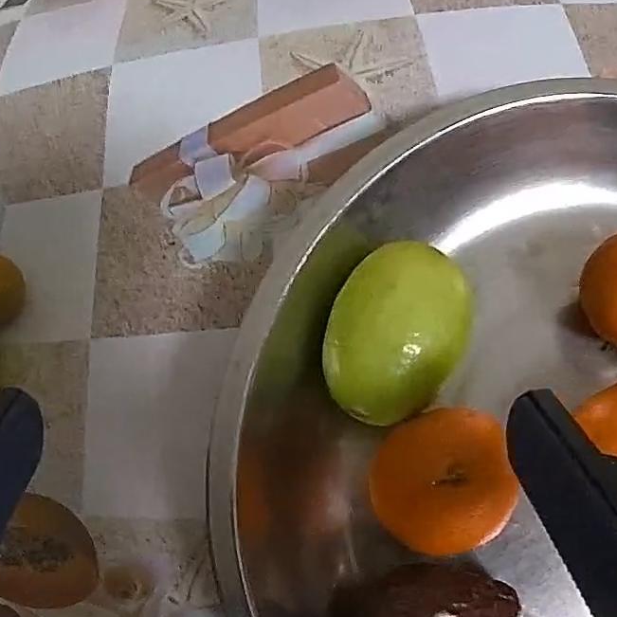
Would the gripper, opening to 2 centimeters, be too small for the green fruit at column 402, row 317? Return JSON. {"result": true}
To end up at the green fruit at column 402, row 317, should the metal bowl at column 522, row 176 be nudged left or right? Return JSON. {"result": "left"}
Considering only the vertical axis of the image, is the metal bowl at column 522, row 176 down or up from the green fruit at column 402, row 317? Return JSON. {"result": "up"}
